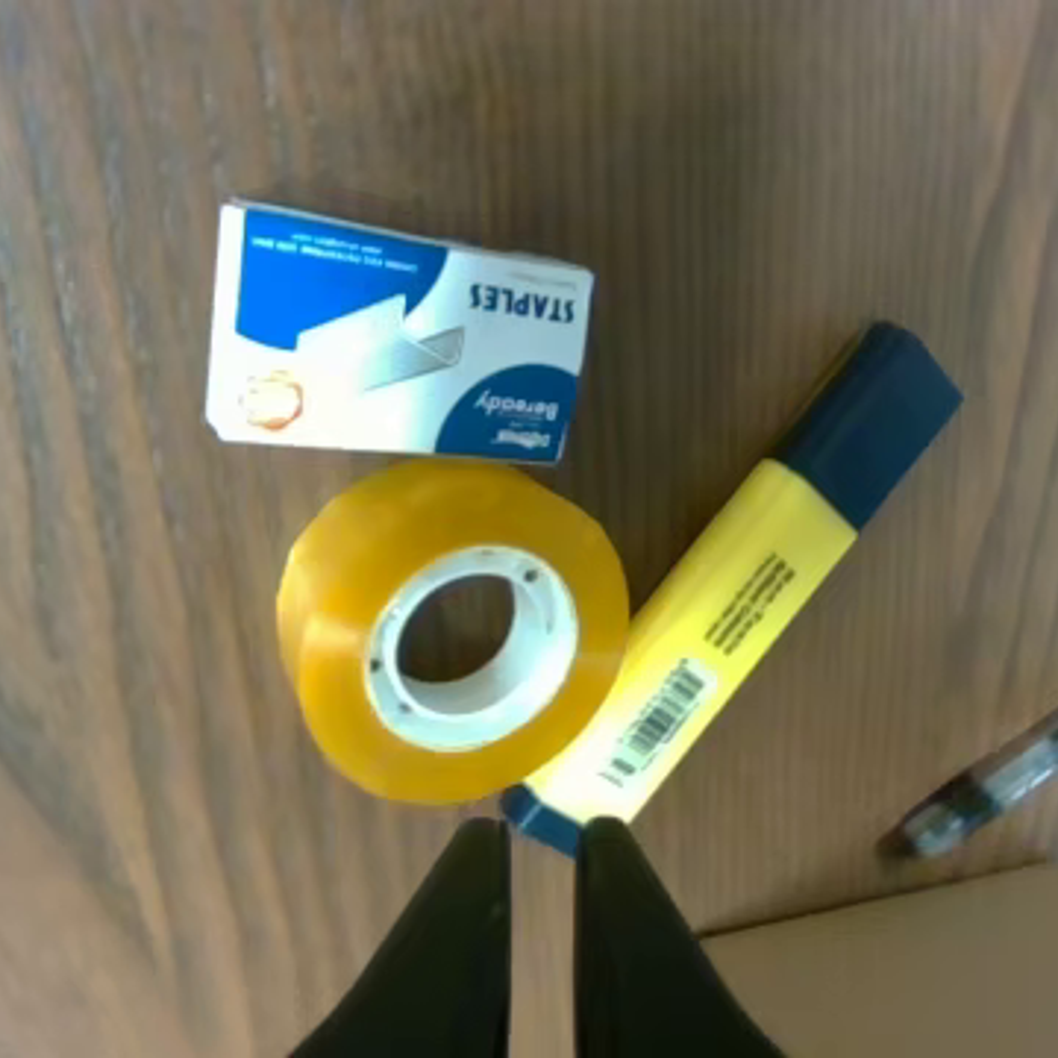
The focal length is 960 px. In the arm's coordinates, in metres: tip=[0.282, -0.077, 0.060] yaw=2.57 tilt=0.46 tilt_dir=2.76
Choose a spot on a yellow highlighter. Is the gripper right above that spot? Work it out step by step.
Yellow highlighter: at (747, 574)
Going straight down, the gripper lands at: (369, 638)
Offset right in the picture ~ 0.070 m
Offset up in the picture ~ -0.004 m
Picture right, in the arm's axes = (cos(yaw), sin(yaw)) = (cos(2.57), sin(2.57)) = (-0.841, 0.541)
Picture up, in the arm's axes = (-sin(yaw), cos(yaw)) = (-0.541, -0.841)
Move = offset right * picture right + offset up * picture up = 0.070 * (-0.841, 0.541) + (-0.004) * (-0.541, -0.841) = (-0.057, 0.041) m
New position = tip + move = (0.282, -0.077) + (-0.057, 0.041) = (0.225, -0.036) m
Length of the move = sqrt((-0.057)**2 + 0.041**2) = 0.070 m
Lined up (within 0.02 m)? 0.070 >= 0.02, so no
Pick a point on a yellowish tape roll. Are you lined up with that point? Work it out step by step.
Yellowish tape roll: at (442, 524)
Going straight down, the gripper lands at: (369, 638)
Offset right in the picture ~ 0.012 m
Offset up in the picture ~ 0.016 m
Picture right, in the arm's axes = (cos(yaw), sin(yaw)) = (cos(2.57), sin(2.57)) = (-0.841, 0.541)
Picture up, in the arm's axes = (-sin(yaw), cos(yaw)) = (-0.541, -0.841)
Move = offset right * picture right + offset up * picture up = 0.012 * (-0.841, 0.541) + 0.016 * (-0.541, -0.841) = (-0.019, -0.007) m
New position = tip + move = (0.282, -0.077) + (-0.019, -0.007) = (0.263, -0.084) m
Length of the move = sqrt((-0.019)**2 + (-0.007)**2) = 0.02025 m
Lined up (within 0.02 m)? 0.02025 >= 0.02, so no
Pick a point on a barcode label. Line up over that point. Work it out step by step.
Barcode label: at (689, 680)
Going straight down, the gripper lands at: (369, 638)
Offset right in the picture ~ 0.059 m
Offset up in the picture ~ -0.023 m
Picture right, in the arm's axes = (cos(yaw), sin(yaw)) = (cos(2.57), sin(2.57)) = (-0.841, 0.541)
Picture up, in the arm's axes = (-sin(yaw), cos(yaw)) = (-0.541, -0.841)
Move = offset right * picture right + offset up * picture up = 0.059 * (-0.841, 0.541) + (-0.023) * (-0.541, -0.841) = (-0.037, 0.051) m
New position = tip + move = (0.282, -0.077) + (-0.037, 0.051) = (0.245, -0.026) m
Length of the move = sqrt((-0.037)**2 + 0.051**2) = 0.063 m
Lined up before the move (within 0.02 m)? 0.063 >= 0.02, so no
